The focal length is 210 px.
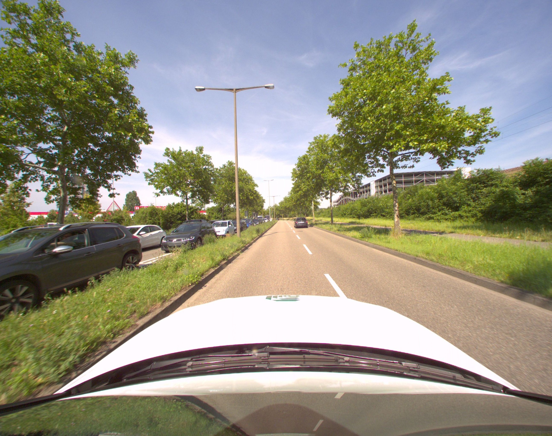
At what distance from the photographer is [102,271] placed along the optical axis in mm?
4993

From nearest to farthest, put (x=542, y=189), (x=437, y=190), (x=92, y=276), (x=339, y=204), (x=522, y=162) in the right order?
(x=92, y=276)
(x=542, y=189)
(x=522, y=162)
(x=437, y=190)
(x=339, y=204)

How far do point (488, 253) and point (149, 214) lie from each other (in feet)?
110

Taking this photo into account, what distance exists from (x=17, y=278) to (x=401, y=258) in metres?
9.24

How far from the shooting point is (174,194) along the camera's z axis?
2252 cm

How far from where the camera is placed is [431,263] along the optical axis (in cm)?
580

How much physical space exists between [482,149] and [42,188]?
80.8 ft

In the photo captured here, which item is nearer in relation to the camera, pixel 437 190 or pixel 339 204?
pixel 437 190

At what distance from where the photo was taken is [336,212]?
2509 inches

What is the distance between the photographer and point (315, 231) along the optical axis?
1994 centimetres

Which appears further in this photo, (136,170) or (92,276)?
(136,170)

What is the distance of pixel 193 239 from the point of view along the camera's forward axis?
33.7 ft

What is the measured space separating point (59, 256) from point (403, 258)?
9.01 m

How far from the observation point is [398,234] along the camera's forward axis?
10.7m

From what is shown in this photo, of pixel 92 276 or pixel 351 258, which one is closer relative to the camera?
pixel 92 276

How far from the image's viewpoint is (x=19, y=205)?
2048cm

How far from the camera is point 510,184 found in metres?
16.8

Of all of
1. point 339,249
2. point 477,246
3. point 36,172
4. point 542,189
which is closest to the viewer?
point 477,246

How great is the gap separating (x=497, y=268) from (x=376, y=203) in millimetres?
35419

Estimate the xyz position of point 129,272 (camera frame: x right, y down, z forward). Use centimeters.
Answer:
(-339, 123, 465)

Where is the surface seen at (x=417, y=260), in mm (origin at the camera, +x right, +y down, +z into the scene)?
(4257, 1318, 6384)

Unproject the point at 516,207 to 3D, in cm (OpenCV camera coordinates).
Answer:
(1720, -64, 1502)

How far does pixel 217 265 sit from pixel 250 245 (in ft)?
17.5
